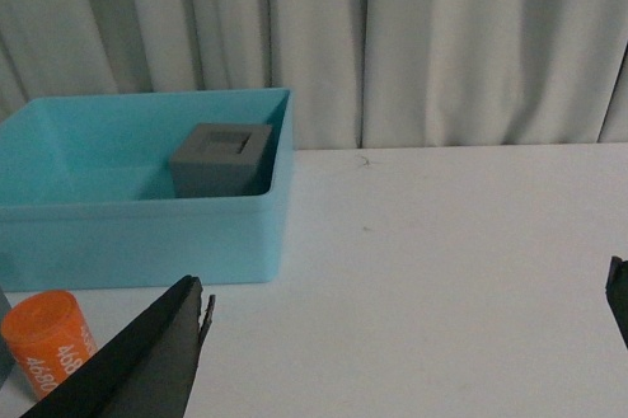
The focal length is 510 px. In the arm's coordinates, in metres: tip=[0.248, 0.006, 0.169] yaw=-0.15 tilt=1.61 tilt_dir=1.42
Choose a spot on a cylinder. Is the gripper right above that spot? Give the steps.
Cylinder: at (48, 341)
Spot straight below the gripper: below the picture
Offset right in the picture: about -0.208 m
Offset up in the picture: about 0.159 m
Picture right, in the arm's axes = (cos(yaw), sin(yaw)) = (cos(-0.15), sin(-0.15)) = (0.989, -0.149)
Picture up, in the arm's axes = (-sin(yaw), cos(yaw)) = (0.149, 0.989)
Move = offset right * picture right + offset up * picture up = -0.208 * (0.989, -0.149) + 0.159 * (0.149, 0.989) = (-0.182, 0.188) m
Target = tip + move = (0.248, 0.006) + (-0.182, 0.188) = (0.066, 0.194) m
Distance to move = sqrt((-0.182)^2 + 0.188^2) = 0.262 m
Lined up (within 0.02 m)? 0.262 >= 0.02, so no
